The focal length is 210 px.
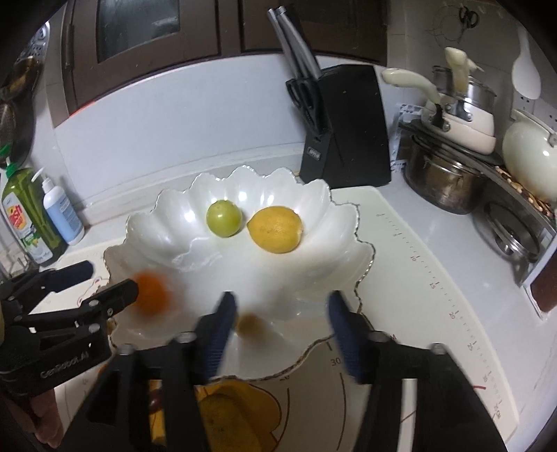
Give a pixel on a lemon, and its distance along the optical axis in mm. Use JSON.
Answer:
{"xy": [275, 229], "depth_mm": 230}

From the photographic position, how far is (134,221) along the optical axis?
0.23 metres

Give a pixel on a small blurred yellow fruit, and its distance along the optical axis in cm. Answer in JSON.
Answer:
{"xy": [250, 325], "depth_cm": 19.7}

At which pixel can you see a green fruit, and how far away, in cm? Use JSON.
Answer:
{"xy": [225, 219], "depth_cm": 26.5}

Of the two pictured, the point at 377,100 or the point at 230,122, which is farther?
the point at 230,122

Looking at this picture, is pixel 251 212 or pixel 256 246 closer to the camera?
pixel 256 246

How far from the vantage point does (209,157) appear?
378 mm

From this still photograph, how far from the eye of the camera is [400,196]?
1.218 ft

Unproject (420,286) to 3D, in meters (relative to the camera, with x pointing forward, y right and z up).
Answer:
(0.223, 0.173, -0.059)

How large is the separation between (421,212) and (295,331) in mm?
317

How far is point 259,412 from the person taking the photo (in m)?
0.14

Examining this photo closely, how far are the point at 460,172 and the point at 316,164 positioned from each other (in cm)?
27.0

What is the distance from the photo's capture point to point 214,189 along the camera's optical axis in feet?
0.99

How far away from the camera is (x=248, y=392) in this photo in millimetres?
154

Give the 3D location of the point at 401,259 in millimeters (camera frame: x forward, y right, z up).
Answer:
(257, 162, -27)

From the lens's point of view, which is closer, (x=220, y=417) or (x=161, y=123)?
(x=220, y=417)

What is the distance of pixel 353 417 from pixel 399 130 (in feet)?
1.60

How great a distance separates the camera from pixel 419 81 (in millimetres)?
199

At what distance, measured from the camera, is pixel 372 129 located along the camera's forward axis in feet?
0.97

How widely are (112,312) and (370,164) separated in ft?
1.33
